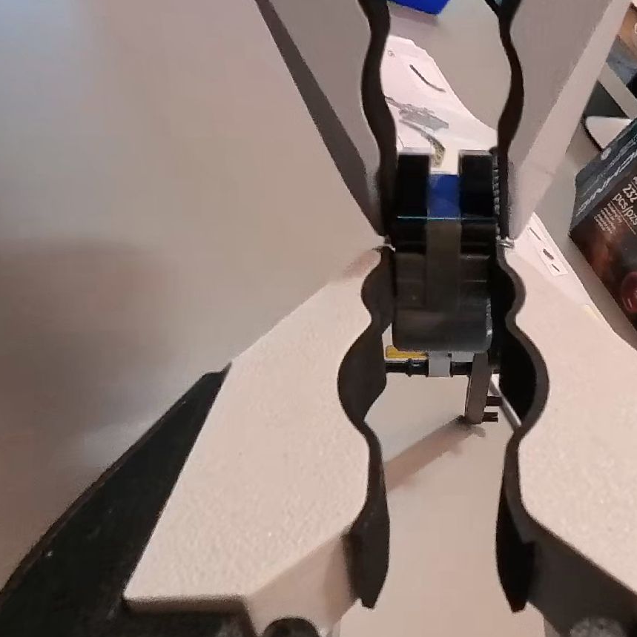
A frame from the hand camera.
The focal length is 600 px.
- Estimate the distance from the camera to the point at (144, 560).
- 72 mm
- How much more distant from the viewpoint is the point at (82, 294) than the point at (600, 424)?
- 173 mm
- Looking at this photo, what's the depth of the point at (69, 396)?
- 227 mm
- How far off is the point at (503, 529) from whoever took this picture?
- 76 mm
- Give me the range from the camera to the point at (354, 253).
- 319 mm
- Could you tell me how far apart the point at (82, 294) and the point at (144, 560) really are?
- 194 mm
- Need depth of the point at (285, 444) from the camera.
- 84 mm
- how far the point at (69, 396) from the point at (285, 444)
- 163 mm
